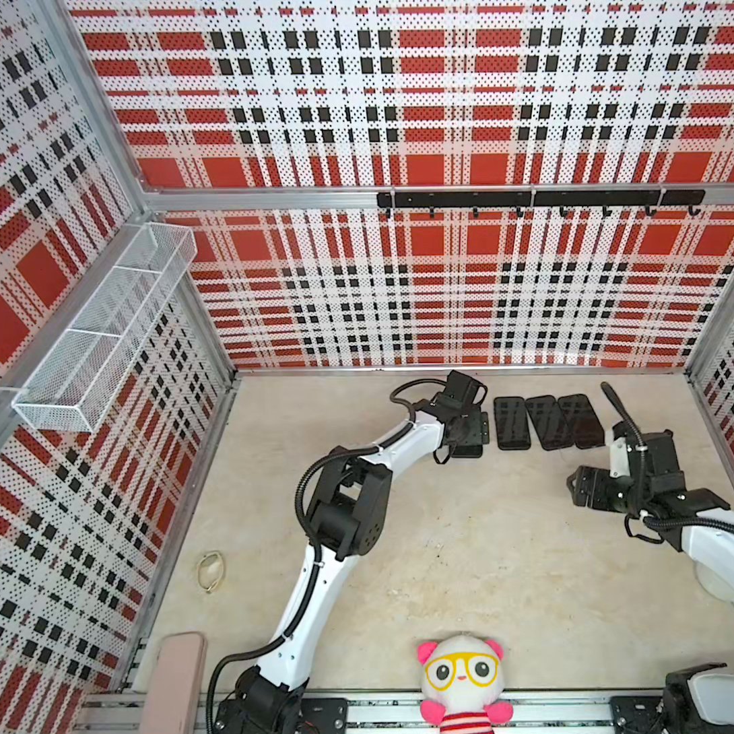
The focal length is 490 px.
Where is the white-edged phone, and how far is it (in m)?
(581, 417), 1.157 m
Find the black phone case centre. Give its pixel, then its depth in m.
(511, 412), 1.131 m
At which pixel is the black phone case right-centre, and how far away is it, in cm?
(547, 416), 112.1 cm
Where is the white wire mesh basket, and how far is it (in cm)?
(71, 388), 69.3 cm
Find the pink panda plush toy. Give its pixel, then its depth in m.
(463, 673), 0.722 m
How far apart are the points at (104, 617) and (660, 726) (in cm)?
90.4
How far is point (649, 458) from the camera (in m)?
0.68
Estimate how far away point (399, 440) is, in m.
0.72
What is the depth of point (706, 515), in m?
0.59
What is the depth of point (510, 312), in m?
1.18
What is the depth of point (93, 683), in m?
0.80
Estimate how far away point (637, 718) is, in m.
0.74
